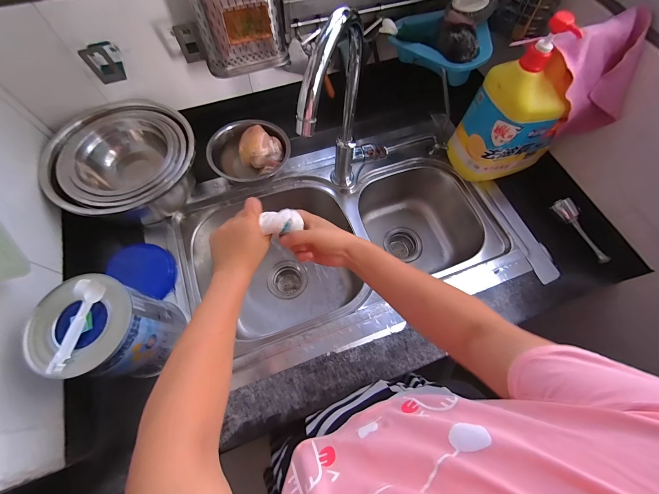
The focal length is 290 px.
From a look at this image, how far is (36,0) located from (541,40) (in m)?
0.78

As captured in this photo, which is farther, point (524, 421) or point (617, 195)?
point (617, 195)

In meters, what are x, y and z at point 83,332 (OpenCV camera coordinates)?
(-0.306, 0.106, 0.359)

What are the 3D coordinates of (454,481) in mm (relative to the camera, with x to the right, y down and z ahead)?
(86, 160, 197)

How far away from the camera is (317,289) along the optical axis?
0.77m

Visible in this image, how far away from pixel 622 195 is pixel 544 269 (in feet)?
0.76

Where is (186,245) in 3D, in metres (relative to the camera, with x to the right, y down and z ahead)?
(-0.311, -0.002, 0.629)

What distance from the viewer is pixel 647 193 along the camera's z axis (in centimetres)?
57.8

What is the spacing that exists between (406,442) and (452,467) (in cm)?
5.1

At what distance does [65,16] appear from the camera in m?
0.47

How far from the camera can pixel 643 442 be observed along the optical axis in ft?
0.55

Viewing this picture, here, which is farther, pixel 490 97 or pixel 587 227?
pixel 587 227

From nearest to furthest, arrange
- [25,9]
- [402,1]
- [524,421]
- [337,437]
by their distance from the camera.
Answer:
[524,421]
[337,437]
[25,9]
[402,1]

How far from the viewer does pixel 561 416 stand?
20.5cm

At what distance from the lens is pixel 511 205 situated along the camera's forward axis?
67.7 cm

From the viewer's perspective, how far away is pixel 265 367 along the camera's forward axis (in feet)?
1.73

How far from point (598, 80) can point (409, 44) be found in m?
0.34

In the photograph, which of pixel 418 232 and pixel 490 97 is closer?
pixel 490 97

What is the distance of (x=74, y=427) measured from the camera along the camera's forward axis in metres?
0.43

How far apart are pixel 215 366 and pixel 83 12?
61.0 cm

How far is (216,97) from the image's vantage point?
67.5cm

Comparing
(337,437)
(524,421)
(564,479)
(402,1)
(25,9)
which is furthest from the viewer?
(402,1)

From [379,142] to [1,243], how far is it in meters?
0.74
